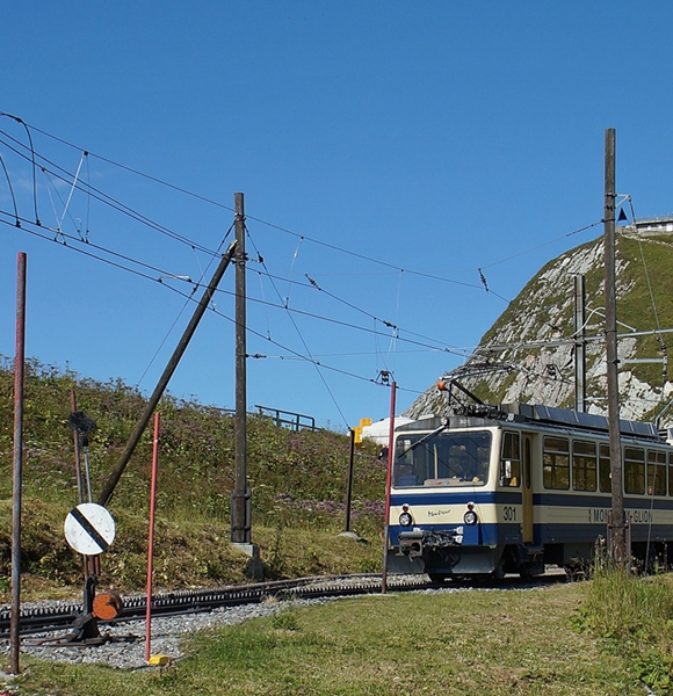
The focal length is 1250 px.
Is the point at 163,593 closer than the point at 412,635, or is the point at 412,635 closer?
the point at 412,635

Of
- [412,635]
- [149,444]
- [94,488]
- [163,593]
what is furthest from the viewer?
[149,444]

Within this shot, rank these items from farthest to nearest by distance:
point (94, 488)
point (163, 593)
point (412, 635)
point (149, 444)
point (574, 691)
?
point (149, 444)
point (94, 488)
point (163, 593)
point (412, 635)
point (574, 691)

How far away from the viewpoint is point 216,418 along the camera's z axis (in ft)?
159

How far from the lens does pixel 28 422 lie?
3812cm

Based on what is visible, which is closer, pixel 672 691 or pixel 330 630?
pixel 672 691

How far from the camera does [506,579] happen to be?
986 inches

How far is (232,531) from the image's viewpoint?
26037mm

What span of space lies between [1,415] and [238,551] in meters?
14.1

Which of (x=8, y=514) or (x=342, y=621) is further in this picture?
(x=8, y=514)

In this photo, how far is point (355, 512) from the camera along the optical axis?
1533 inches

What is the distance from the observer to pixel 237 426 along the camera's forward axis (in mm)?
25563

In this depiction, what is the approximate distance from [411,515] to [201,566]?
168 inches

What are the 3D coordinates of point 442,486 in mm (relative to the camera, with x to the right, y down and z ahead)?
(1920, 2518, 22821)

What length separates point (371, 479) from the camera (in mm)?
46207

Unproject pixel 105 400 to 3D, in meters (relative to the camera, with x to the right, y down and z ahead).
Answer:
(-8.10, 1.85, 43.41)

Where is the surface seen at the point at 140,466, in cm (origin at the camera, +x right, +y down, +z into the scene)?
(-573, 349, 3638)

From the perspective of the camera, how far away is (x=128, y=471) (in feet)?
117

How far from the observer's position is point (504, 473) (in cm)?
2232

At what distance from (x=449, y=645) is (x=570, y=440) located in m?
11.3

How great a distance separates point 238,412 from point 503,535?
6.76 m

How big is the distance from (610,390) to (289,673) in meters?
14.1

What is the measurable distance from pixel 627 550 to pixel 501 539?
291cm
